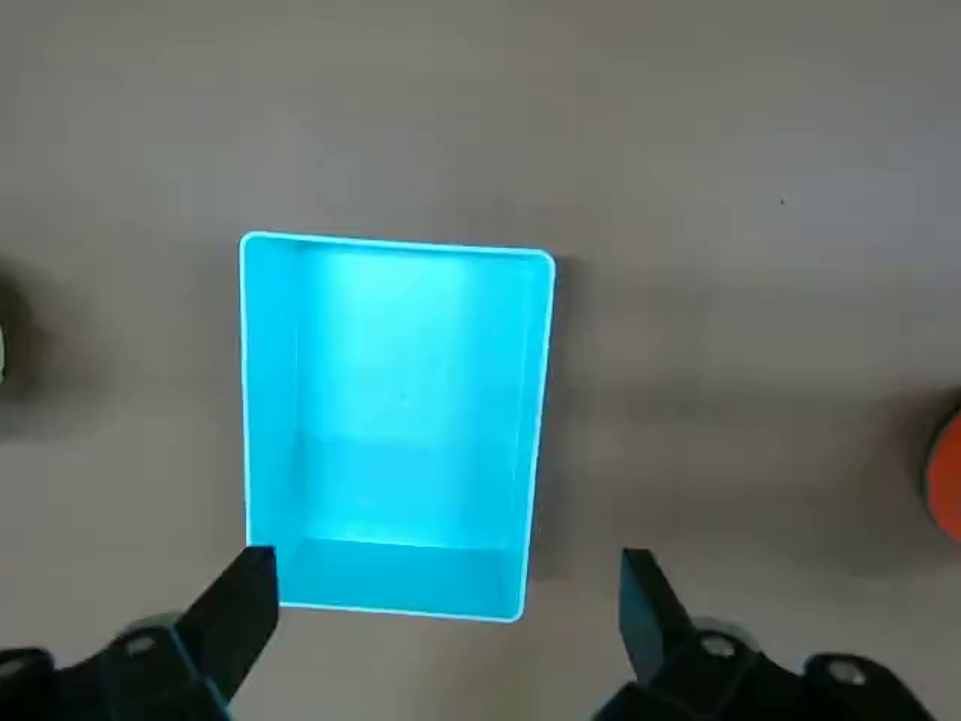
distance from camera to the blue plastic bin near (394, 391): 57 cm.
